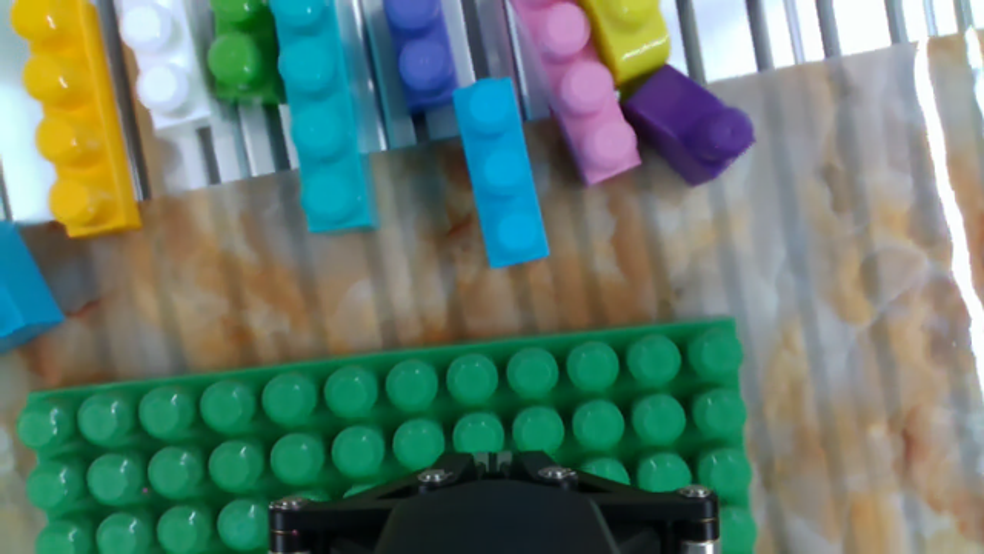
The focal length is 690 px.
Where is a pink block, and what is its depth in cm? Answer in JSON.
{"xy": [600, 133], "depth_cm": 36.0}
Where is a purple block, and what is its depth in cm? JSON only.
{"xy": [698, 131], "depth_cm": 35.4}
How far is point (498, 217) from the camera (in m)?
0.35
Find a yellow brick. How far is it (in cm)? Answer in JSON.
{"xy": [66, 70], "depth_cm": 36.6}
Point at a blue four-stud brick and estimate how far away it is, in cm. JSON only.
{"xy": [486, 108], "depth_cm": 34.3}
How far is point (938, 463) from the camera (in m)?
0.41
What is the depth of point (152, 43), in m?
0.35
